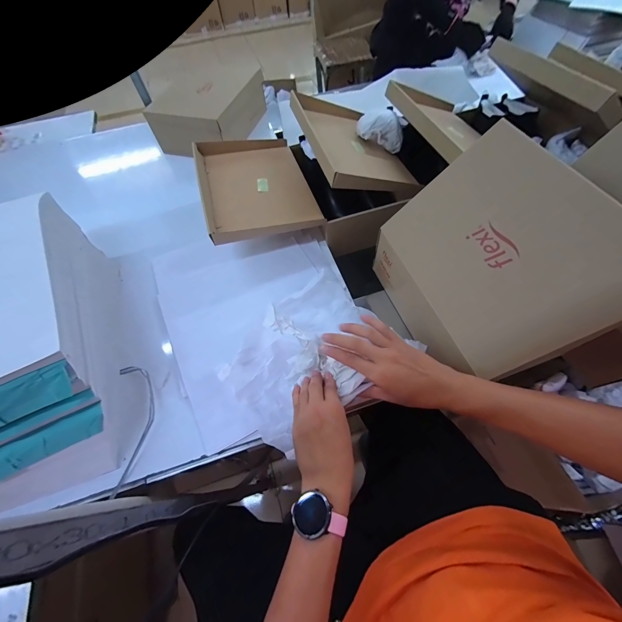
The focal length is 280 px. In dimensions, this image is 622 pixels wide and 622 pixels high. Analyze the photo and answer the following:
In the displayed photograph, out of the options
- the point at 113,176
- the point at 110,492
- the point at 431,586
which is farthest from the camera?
the point at 113,176

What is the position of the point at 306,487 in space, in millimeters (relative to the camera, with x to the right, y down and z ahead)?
(-6, 223, 359)

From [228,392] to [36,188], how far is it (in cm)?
106.2

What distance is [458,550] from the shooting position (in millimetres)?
379

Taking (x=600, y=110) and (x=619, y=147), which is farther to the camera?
(x=600, y=110)

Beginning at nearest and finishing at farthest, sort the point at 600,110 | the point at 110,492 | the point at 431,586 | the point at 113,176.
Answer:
1. the point at 431,586
2. the point at 110,492
3. the point at 600,110
4. the point at 113,176

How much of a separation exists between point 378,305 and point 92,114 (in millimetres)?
1546

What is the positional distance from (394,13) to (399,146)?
0.99 metres

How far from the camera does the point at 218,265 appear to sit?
725mm

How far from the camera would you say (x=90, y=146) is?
112.7 centimetres

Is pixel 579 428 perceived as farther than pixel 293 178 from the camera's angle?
No

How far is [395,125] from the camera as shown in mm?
708

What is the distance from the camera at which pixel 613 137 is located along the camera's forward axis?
0.48 m

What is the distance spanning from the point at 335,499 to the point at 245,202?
633mm

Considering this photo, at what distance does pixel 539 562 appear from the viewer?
0.37m

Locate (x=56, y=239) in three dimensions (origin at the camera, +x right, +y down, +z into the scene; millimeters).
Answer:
(-496, -140, 553)

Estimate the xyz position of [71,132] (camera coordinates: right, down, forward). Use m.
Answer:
(-0.998, -0.742, 1.181)

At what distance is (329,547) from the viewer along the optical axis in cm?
31.2

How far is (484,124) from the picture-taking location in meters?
0.91

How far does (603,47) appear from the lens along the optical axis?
114.9cm

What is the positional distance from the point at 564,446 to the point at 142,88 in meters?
1.58

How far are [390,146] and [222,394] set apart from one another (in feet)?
2.41

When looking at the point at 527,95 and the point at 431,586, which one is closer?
the point at 431,586
